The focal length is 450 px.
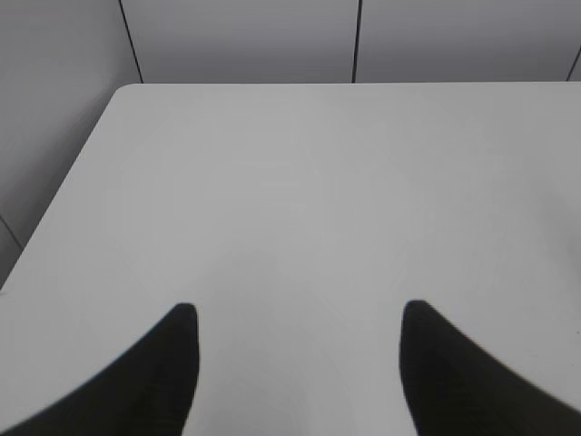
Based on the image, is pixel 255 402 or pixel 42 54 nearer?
pixel 255 402

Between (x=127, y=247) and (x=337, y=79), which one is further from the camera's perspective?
(x=337, y=79)

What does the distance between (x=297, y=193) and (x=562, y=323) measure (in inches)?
10.84

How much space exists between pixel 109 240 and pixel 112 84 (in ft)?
1.108

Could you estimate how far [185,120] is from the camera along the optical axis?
1.989 ft

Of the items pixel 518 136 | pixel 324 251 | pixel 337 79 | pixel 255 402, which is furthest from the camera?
pixel 337 79

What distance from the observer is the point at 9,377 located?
352 millimetres

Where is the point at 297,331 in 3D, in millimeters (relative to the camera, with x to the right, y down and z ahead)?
(6, 108, 376)

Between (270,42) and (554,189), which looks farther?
(270,42)

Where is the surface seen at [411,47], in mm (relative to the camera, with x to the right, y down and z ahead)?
(193, -248, 716)

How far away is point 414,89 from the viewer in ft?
2.145

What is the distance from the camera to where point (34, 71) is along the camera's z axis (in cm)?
52.5

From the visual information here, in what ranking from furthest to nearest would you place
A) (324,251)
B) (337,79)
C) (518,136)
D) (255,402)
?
(337,79), (518,136), (324,251), (255,402)

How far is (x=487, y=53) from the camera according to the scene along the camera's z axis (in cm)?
71.9

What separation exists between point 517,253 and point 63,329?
41.8 cm

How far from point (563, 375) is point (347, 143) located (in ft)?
1.082

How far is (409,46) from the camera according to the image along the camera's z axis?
715 millimetres

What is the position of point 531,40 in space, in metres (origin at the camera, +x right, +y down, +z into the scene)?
(0.376, -0.254, 0.703)

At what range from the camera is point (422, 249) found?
0.439 metres

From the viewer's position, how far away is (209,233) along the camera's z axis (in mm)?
458

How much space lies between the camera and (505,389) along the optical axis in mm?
78

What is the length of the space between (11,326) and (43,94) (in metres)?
0.290

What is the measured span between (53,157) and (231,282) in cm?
31.3
